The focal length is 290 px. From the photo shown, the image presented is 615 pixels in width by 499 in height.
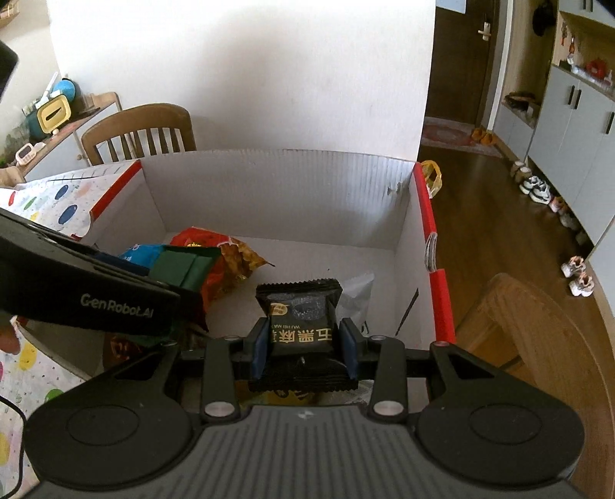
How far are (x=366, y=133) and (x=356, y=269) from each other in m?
0.926

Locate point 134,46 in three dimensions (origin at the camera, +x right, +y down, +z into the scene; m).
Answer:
(-0.679, -0.840, 0.764)

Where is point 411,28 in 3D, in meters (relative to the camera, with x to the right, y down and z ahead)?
(0.361, -0.769, 0.693)

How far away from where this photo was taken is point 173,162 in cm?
25.5

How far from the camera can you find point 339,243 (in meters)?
0.296

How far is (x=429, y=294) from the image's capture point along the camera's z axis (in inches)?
5.70

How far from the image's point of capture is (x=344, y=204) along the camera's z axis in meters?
0.262

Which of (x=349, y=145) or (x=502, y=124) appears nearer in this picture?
(x=349, y=145)

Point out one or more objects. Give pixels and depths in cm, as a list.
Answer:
- round wooden stool (538,330): 20.6 cm
- wooden chair (142,120): 69.1 cm

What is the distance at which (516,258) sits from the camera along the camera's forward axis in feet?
3.999

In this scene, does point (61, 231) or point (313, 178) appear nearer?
point (313, 178)

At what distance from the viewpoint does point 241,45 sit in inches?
31.52

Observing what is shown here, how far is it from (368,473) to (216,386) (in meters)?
0.043

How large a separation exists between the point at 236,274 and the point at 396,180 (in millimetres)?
159

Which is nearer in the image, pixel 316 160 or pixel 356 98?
pixel 316 160

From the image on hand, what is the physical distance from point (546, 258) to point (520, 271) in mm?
266

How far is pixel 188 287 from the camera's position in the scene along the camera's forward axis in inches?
6.98

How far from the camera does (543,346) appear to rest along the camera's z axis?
0.197 meters
